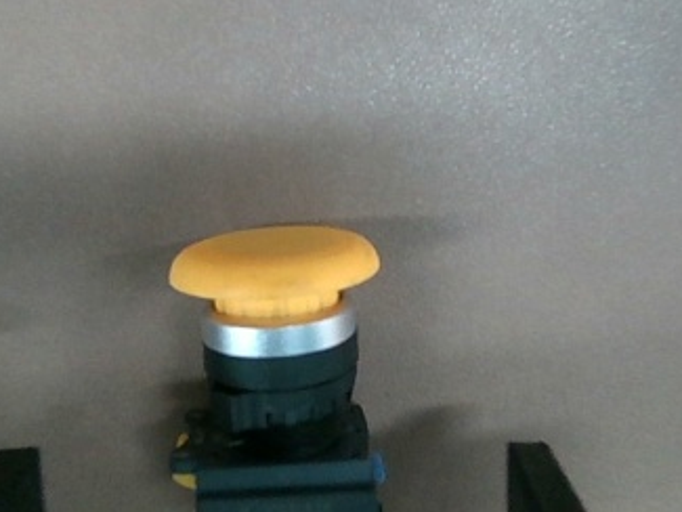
Input: distance from the spot at [9, 254] to the spot at [131, 414]?
[1] 40 cm
[2] 9 cm
[3] 19 cm
[4] 4 cm
Output: 4
Input: From this vantage point, how far off is the spot at [93, 219]?
[1] 36 cm
[2] 17 cm
Output: 2
Input: Distance, the spot at [408, 242] to the spot at [473, 45]?
[1] 2 cm
[2] 4 cm
[3] 9 cm
[4] 17 cm
Output: 2
Input: Has the spot at [519, 408] got more than 7.9 cm of space between it and the camera?
[1] Yes
[2] No
Output: 1
